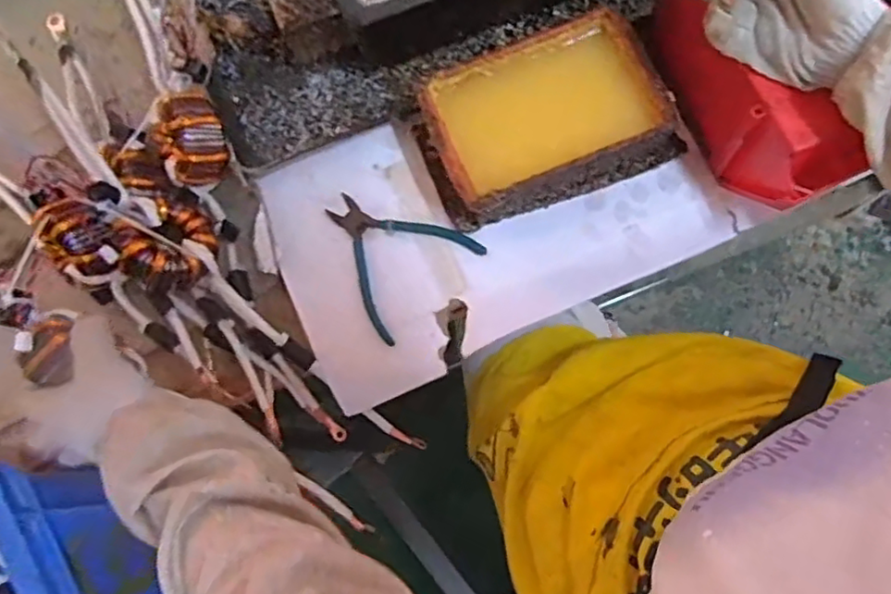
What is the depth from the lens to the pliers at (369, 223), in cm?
58.2
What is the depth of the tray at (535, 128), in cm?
57.1
